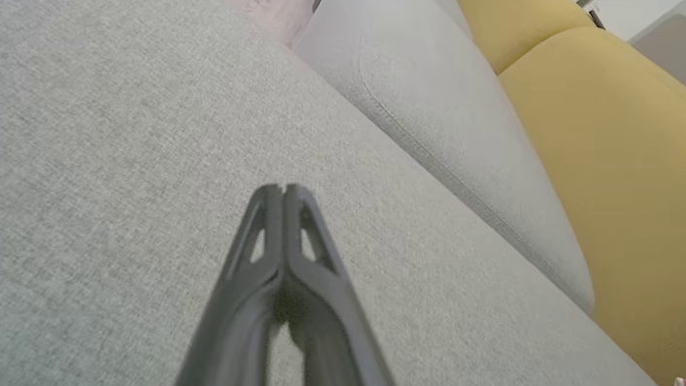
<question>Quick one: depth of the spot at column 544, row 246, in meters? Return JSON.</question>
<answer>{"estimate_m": 0.725}</answer>
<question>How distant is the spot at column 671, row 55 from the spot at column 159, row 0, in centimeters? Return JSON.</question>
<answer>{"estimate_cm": 179.8}</answer>
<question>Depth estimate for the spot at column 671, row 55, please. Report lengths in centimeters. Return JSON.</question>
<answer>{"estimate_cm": 161.3}</answer>
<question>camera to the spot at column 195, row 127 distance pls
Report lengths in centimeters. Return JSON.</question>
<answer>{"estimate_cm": 22.0}</answer>
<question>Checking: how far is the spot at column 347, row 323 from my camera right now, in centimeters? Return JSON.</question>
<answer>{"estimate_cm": 7.2}</answer>
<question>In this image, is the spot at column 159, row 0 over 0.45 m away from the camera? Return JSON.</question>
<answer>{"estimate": false}</answer>
